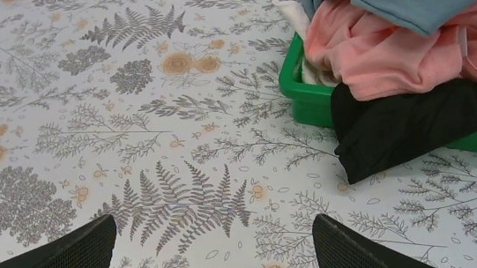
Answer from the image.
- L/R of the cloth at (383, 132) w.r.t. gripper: Right
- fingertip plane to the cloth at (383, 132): 4.9 inches
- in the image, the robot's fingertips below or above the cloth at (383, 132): Below
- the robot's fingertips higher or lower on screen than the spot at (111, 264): Higher
